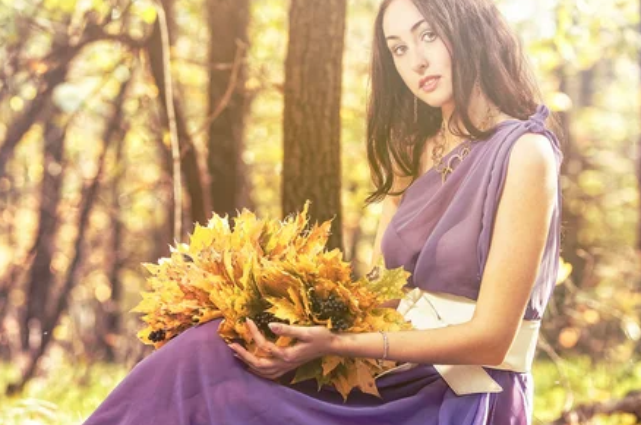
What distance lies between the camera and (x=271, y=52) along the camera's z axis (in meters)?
9.91

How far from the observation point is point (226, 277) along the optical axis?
326 centimetres

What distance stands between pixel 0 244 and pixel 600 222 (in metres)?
8.20

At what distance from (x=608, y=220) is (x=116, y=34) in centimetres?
972

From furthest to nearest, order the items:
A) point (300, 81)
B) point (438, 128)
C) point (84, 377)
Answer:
point (84, 377) > point (300, 81) > point (438, 128)

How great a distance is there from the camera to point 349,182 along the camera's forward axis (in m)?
12.2

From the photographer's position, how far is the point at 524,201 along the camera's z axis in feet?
10.6

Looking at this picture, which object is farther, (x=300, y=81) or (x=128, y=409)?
(x=300, y=81)

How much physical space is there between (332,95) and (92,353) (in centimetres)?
1071

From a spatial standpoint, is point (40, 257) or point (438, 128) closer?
point (438, 128)

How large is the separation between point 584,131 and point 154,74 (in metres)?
9.32

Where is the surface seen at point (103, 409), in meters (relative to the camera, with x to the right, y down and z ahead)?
(-0.67, 0.60, 3.25)

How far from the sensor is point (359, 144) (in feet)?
40.3

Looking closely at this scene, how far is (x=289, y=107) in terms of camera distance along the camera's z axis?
4.86 meters

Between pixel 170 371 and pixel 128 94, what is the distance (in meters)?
7.01

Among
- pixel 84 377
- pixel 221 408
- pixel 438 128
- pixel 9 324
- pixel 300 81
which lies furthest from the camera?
pixel 9 324

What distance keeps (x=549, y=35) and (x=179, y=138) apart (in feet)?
8.36

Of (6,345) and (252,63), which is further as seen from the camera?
(6,345)

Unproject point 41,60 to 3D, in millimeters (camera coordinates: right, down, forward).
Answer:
(-1911, -1038, 7254)

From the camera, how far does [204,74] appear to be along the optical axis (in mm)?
12541

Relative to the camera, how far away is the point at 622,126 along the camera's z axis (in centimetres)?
1576

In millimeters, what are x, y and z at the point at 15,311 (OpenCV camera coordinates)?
(-3968, 1284, 13766)

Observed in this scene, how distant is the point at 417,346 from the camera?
3.18m
